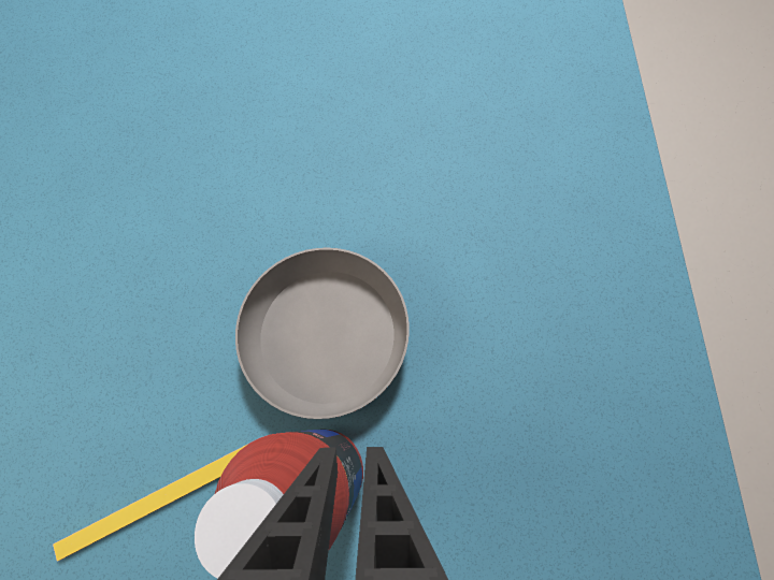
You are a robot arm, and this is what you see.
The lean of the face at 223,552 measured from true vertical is 90°.
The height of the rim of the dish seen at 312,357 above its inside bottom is 25 millimetres.
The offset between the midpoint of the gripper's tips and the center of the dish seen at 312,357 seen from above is 88 millimetres.
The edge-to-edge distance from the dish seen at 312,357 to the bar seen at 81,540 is 38 millimetres.
